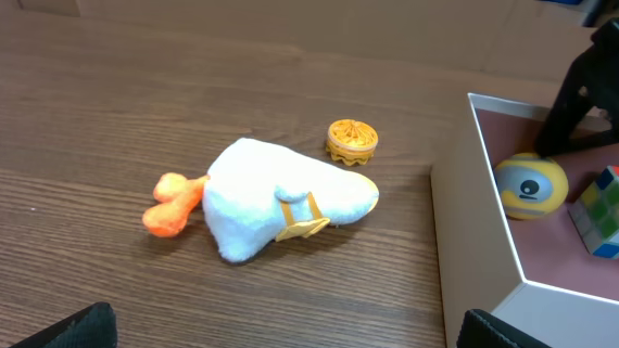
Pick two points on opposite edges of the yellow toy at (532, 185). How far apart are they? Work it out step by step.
Real size ≈ 5.5 cm
Edge pixels: (521, 153), (542, 214)
Apparent size = sqrt((542 - 521)^2 + (214 - 153)^2) = 65 px
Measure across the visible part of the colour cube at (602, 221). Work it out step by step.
Real size ≈ 7.1 cm
Edge pixels: (602, 172), (602, 256)
Apparent size = 256 - 172 = 84 px
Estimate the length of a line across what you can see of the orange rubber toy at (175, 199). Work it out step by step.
Real size ≈ 4.8 cm
Edge pixels: (160, 237), (184, 178)
Apparent size = sqrt((184 - 160)^2 + (237 - 178)^2) = 64 px
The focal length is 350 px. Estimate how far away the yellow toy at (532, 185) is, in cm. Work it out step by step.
Depth = focal length * real size / apparent size = 350 * 5.5 / 65 = 29.6 cm
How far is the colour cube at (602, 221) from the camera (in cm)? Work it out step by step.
Depth = focal length * real size / apparent size = 350 * 7.1 / 84 = 29.6 cm
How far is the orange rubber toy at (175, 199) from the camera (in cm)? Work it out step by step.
Depth = focal length * real size / apparent size = 350 * 4.8 / 64 = 26.2 cm
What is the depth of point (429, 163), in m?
0.375
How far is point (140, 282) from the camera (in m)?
0.248
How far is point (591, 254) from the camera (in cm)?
29.8
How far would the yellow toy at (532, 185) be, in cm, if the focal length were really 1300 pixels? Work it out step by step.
Depth = focal length * real size / apparent size = 1300 * 5.5 / 65 = 110.0 cm
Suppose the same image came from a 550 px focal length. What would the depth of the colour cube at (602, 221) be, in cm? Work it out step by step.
Depth = focal length * real size / apparent size = 550 * 7.1 / 84 = 46.5 cm
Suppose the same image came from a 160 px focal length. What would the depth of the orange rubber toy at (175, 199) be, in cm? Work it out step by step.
Depth = focal length * real size / apparent size = 160 * 4.8 / 64 = 12.0 cm
